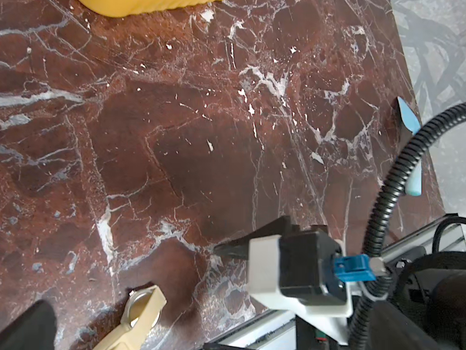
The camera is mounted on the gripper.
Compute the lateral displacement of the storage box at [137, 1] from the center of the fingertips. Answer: left 71 millimeters
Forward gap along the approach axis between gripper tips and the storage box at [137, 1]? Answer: about 248 millimeters
